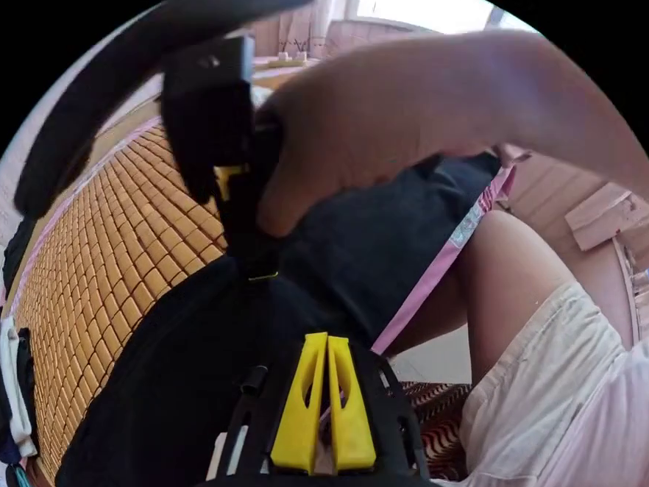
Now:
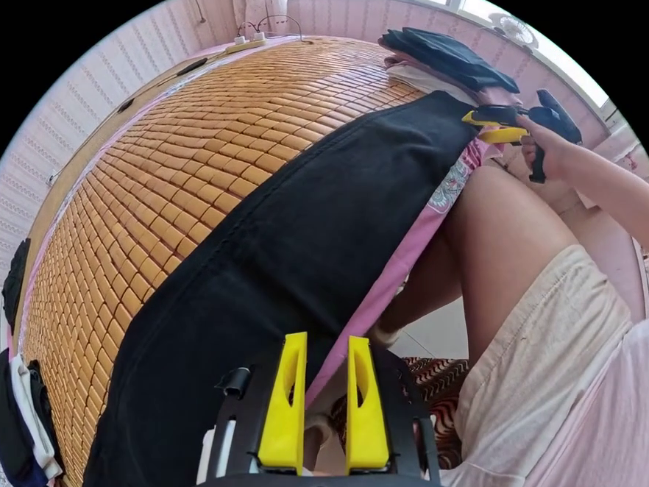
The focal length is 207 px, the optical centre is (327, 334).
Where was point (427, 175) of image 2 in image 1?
[450, 214]
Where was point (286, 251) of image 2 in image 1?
[332, 260]
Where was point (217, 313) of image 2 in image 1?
[258, 306]
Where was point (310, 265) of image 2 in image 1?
[353, 276]
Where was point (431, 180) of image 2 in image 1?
[454, 219]
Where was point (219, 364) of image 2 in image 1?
[253, 357]
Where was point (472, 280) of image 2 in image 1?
[478, 309]
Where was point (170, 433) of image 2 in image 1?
[181, 425]
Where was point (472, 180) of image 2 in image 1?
[483, 221]
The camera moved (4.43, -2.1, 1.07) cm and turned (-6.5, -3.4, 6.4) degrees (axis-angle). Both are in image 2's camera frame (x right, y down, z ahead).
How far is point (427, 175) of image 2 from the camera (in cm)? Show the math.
Same point in image 1: (450, 214)
Lens distortion: too large to triangulate
Depth by eye: about 19.1 cm
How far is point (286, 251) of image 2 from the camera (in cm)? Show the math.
Same point in image 1: (332, 260)
Lens distortion: small
With the camera's turn undone = (332, 260) rotated by (6.5, 3.4, -6.4) degrees = (335, 231)
Disparity in x = 335 - 286 = 49 px
Pixels from centre = 335 - 327 = 8 px
Depth = (focal length * move right - pixels from centre * move ahead) / disparity = (207 * 4.43 - 8 * 1.07) / 49 = (917.01 - 8.56) / 49 = 908.45 / 49 = 18.5 cm
